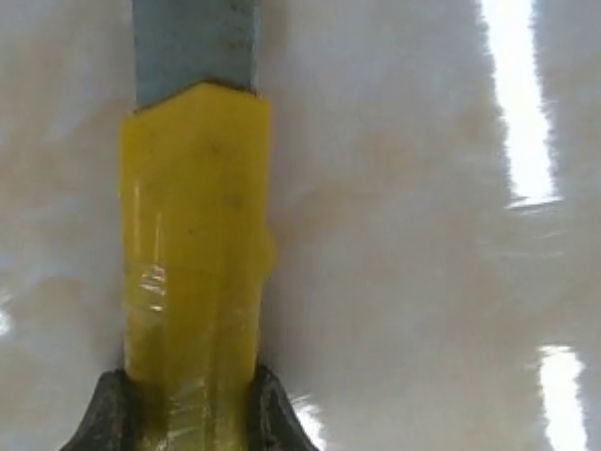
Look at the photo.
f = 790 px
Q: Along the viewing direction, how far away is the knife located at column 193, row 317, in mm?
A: 126 mm
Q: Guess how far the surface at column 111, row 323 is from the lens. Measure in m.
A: 0.142 m
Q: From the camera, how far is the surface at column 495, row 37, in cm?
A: 12.0 cm
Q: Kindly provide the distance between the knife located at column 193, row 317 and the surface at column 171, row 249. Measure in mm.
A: 12 mm
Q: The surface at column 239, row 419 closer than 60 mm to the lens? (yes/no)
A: no
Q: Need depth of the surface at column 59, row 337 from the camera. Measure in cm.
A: 14.3 cm
